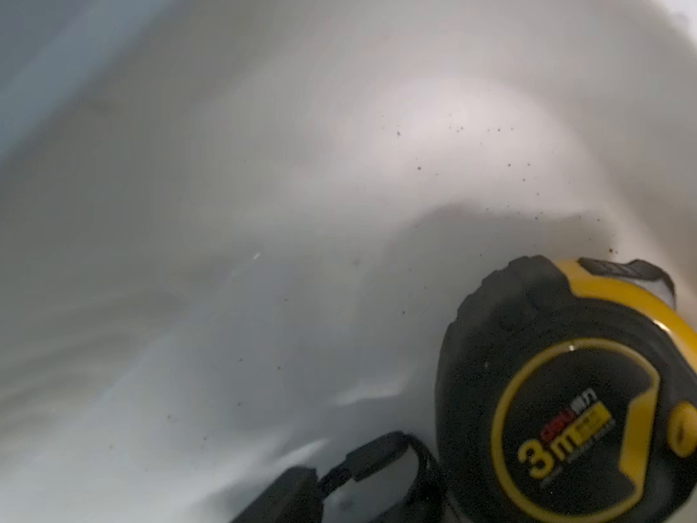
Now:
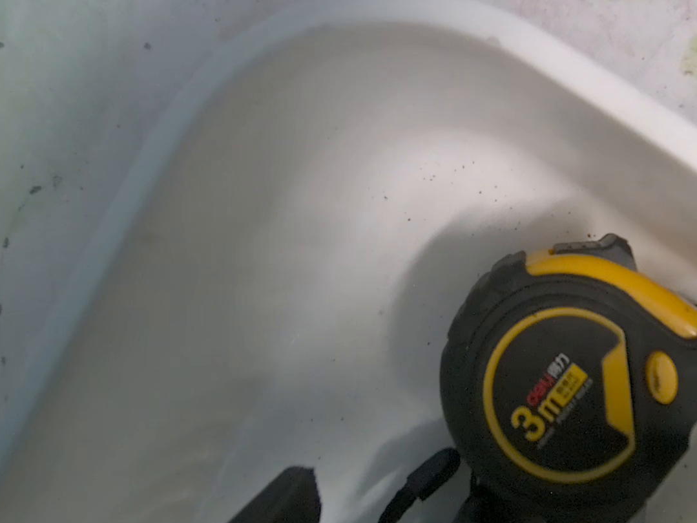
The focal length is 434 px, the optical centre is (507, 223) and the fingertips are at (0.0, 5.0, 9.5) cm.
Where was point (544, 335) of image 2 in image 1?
[577, 366]
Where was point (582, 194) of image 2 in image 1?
[622, 206]
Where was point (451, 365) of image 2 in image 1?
[461, 380]
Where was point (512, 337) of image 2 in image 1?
[541, 362]
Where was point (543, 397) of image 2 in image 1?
[559, 433]
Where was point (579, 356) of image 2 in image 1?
[607, 395]
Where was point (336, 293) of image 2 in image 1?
[308, 223]
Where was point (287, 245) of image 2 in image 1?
[269, 156]
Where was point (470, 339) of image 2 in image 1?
[492, 354]
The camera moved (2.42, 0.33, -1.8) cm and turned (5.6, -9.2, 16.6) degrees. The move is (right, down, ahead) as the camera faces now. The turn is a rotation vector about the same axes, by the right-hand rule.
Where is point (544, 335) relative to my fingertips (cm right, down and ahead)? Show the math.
Match in image 1: (577, 366)
Lens distortion: small
Without the rotation = (577, 366) rotated by (-5.6, 9.2, -16.6) degrees = (703, 383)
Disparity in x = 703 - 544 = 159 px
Pixels from centre = 703 - 507 = 196 px
Depth = (focal length × move right - pixels from centre × move ahead) / disparity = (434 × 2.42 - 196 × (-1.8)) / 159 = (1050.28 - (-352.8)) / 159 = 1403.08 / 159 = 8.8 cm
Right of the camera ≈ 0.8 cm
Down from the camera ≈ 2.1 cm
From the fingertips = (right, down, depth) - fingertips = (0.8, 2.1, 8.8) - (0.0, 5.0, 9.5) = (0.8, -2.9, -0.7) cm
Is that point where the fingertips would close? no
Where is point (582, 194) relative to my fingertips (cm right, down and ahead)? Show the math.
Match in image 1: (622, 206)
Lens distortion: small
Without the rotation = (622, 206) rotated by (-5.6, 9.2, -16.6) degrees = (695, 204)
Disparity in x = 695 - 582 = 113 px
Pixels from centre = 695 - 507 = 188 px
Depth = (focal length × move right - pixels from centre × move ahead) / disparity = (434 × 2.42 - 188 × (-1.8)) / 113 = (1050.28 - (-338.4)) / 113 = 1388.68 / 113 = 12.3 cm
Right of the camera = (x - centre x) × depth / focal length = (582 - 507) × 12.3 / 434 = 2.1 cm
Down from the camera = (y - centre y) × depth / focal length = (194 - 223) × 12.3 / 434 = -0.8 cm
From the fingertips = (right, down, depth) - fingertips = (2.1, -0.8, 12.3) - (0.0, 5.0, 9.5) = (2.1, -5.8, 2.8) cm
Is that point where the fingertips would close? no
